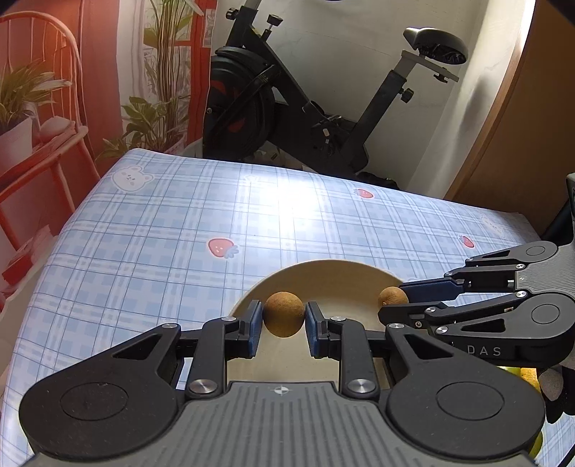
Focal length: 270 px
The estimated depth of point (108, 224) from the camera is 24.9cm.
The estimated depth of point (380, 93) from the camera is 73.4cm.
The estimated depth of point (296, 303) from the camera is 14.5cm.
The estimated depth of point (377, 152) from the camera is 114.7cm.
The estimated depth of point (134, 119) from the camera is 61.9cm.
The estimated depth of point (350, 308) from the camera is 22.6cm.
